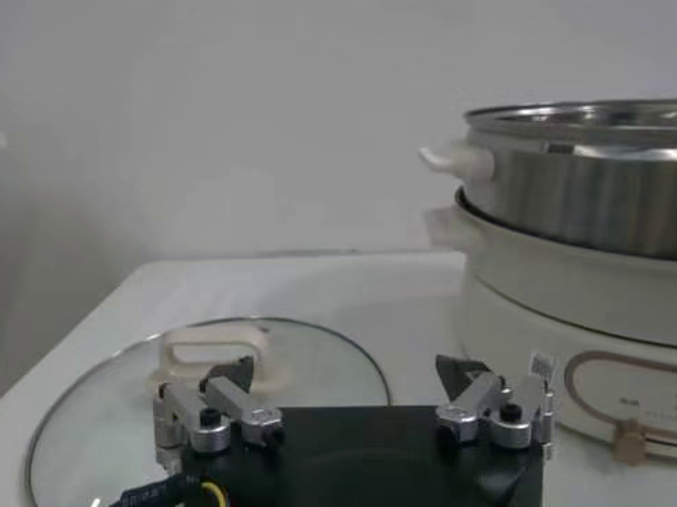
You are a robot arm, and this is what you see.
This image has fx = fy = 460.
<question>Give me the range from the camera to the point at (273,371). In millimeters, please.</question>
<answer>about 368 mm</answer>
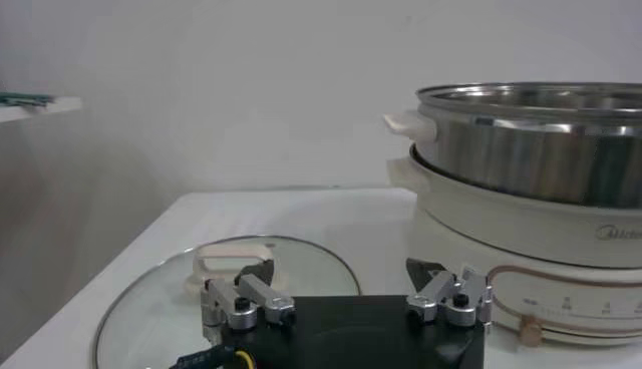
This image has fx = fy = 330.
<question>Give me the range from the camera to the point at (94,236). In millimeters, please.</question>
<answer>about 763 mm</answer>
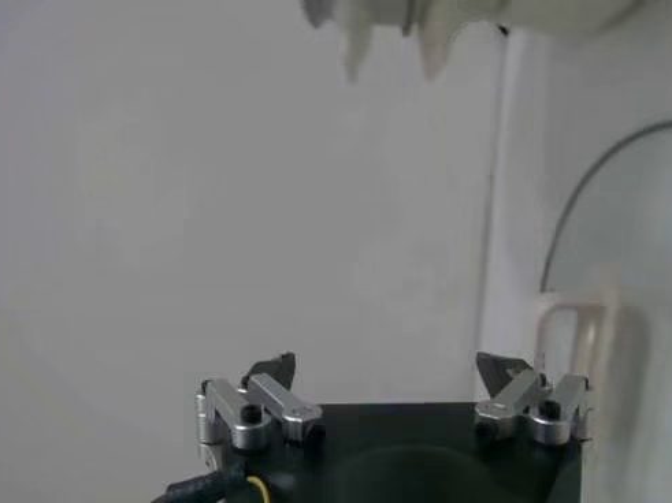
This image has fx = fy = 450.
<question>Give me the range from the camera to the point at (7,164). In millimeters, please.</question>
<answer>about 624 mm</answer>
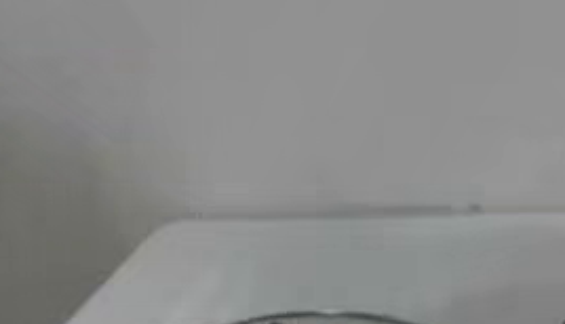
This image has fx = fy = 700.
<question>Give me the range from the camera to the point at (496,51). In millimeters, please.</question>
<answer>about 641 mm</answer>
